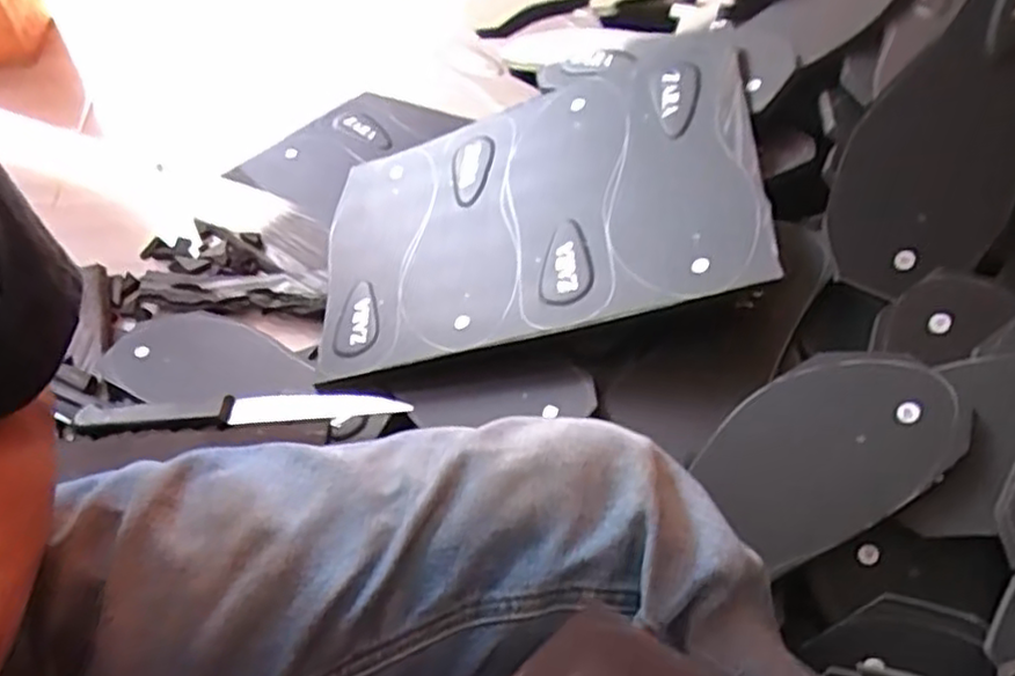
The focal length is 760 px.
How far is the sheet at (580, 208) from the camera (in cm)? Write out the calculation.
Edges: (329, 250), (757, 152)
Physical size ≈ 35.2 cm
Size in the image = √((757 − 329)² + (250 − 152)²) = 439 px
Distance = focal length × physical size ÷ size in the image = 760 × 35.2 ÷ 439 = 60.9 cm
